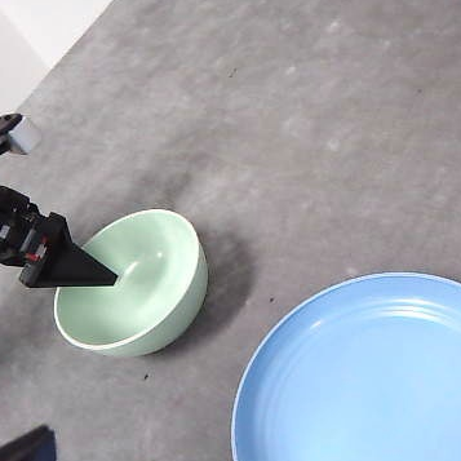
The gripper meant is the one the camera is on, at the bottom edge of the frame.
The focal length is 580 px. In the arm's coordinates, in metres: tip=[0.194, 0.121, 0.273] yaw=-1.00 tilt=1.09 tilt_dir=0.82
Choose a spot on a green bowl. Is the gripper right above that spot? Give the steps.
Green bowl: pixel (136, 286)
Going straight down, the gripper lands: below the picture
Gap right in the picture ≈ -0.232 m
Gap up in the picture ≈ 0.283 m
Picture right, in the arm's axes = (cos(yaw), sin(yaw)) = (cos(-1.00), sin(-1.00)) = (0.540, -0.841)
Picture up, in the arm's axes = (-sin(yaw), cos(yaw)) = (0.841, 0.540)
Move = gap right * picture right + gap up * picture up = -0.232 * (0.540, -0.841) + 0.283 * (0.841, 0.540) = (0.113, 0.348) m
Target = tip + move = (0.194, 0.121) + (0.113, 0.348) = (0.307, 0.469) m
Distance to move = sqrt(0.113^2 + 0.348^2) = 0.366 m
Lined up (within 0.02 m)? 0.366 >= 0.02, so no
